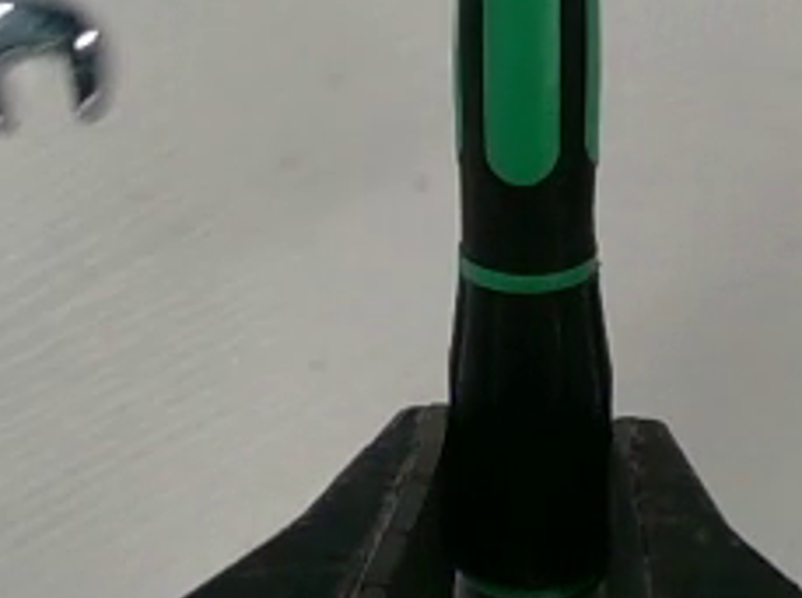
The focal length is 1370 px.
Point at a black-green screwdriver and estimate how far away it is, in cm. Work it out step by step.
Pixel: (527, 96)
Edges: (457, 52), (597, 56)
Span in the image = sqrt((597 - 457)^2 + (56 - 52)^2) = 140 px
Real span ≈ 1.2 cm
Distance = focal length * real span / span in the image = 1370 * 1.2 / 140 = 11.7 cm
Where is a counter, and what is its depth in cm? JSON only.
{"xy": [695, 305], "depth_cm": 27.2}
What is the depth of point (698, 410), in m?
0.275
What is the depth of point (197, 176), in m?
0.244
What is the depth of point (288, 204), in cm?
24.9
